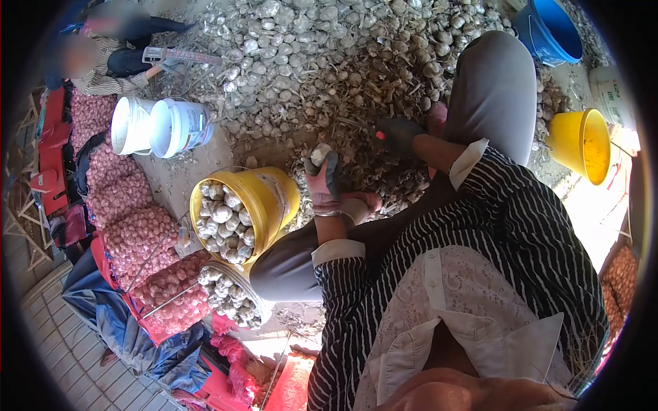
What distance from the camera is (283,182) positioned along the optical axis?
0.742 metres

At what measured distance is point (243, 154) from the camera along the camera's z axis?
2.798ft

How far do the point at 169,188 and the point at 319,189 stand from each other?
123.7cm

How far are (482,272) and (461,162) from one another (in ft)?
0.619

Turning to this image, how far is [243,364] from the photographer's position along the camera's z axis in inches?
61.85

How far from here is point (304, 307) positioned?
42.44 inches

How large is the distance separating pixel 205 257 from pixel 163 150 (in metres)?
0.567

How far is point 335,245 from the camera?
1.388ft

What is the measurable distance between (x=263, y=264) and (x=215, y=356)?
2.926 meters

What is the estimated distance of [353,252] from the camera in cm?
42.7

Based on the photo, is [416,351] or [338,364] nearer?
[416,351]

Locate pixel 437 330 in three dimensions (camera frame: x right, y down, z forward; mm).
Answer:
(117, 132, 166)

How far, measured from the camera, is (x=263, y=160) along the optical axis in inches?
33.29

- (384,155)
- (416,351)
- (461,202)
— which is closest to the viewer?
(416,351)

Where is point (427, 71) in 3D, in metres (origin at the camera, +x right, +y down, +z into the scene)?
(0.295, -0.380, 0.464)

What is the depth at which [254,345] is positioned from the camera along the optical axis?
1.484 meters

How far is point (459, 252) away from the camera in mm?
253

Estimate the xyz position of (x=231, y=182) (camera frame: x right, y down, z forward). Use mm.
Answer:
(-252, -55, 524)

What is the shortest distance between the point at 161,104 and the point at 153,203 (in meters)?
0.984

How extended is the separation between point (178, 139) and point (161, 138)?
0.327ft

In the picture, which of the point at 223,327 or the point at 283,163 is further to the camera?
the point at 223,327

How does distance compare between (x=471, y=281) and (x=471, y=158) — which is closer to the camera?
(x=471, y=281)

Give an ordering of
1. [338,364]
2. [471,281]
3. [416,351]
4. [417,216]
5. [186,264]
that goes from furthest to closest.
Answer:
[186,264]
[417,216]
[338,364]
[471,281]
[416,351]
